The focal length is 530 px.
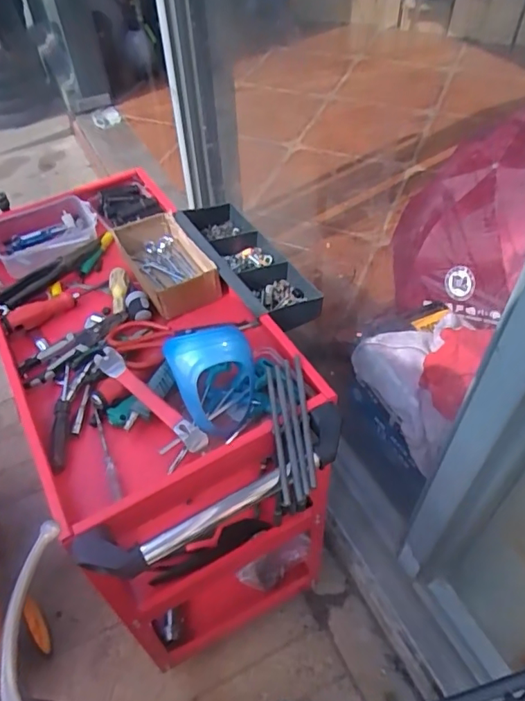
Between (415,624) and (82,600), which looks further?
(82,600)

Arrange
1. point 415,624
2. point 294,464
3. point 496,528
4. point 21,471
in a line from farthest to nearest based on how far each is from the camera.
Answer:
1. point 21,471
2. point 415,624
3. point 496,528
4. point 294,464

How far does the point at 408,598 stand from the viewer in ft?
3.257

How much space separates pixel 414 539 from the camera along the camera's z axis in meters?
0.954

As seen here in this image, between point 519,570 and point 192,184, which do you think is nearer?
point 519,570

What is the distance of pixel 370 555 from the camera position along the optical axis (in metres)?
1.045

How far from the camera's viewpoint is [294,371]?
712 millimetres

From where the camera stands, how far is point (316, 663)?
1.076 m

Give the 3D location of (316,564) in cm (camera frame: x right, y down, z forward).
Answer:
(10.6, 42.7, 108.4)

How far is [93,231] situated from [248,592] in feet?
2.521

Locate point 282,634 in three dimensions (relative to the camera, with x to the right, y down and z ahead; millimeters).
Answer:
(39, 577, 1111)

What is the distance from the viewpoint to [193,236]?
35.35 inches

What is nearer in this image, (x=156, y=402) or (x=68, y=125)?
(x=156, y=402)

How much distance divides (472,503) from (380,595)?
0.346 metres

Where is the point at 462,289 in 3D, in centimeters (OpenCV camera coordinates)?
(46.6, -14.4, 124.9)

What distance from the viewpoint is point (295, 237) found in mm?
1856

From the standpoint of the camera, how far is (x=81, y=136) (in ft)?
7.550

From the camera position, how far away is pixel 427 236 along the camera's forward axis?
4.404 feet

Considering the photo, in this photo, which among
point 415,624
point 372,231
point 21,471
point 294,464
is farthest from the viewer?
point 372,231

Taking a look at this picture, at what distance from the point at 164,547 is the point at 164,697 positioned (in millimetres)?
695

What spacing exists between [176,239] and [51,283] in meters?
0.221

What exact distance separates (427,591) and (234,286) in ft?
2.135

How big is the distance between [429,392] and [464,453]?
0.165 m
